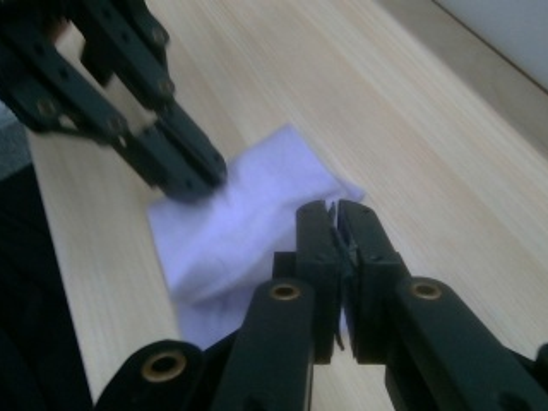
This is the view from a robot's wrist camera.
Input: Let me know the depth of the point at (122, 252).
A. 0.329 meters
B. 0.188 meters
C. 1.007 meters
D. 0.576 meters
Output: B. 0.188 meters
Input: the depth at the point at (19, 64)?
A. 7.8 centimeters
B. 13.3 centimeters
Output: B. 13.3 centimeters
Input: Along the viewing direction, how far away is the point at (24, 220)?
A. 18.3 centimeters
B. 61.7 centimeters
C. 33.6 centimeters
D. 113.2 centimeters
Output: C. 33.6 centimeters
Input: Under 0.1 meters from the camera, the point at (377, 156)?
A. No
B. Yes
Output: A. No
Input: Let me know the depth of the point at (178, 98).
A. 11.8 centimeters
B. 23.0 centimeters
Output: B. 23.0 centimeters
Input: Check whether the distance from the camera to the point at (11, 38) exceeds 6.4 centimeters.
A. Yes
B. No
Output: A. Yes
